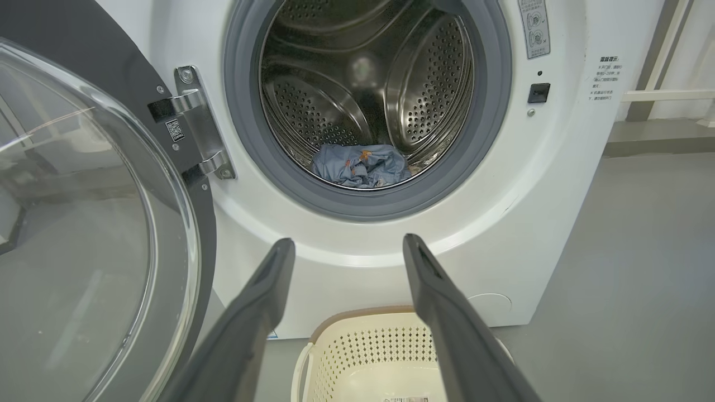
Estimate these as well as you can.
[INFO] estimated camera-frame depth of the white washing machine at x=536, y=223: 37.7 cm
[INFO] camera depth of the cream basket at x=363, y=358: 48.8 cm
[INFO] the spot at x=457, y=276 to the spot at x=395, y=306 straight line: 11.5 cm
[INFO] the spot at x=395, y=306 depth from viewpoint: 46.1 cm
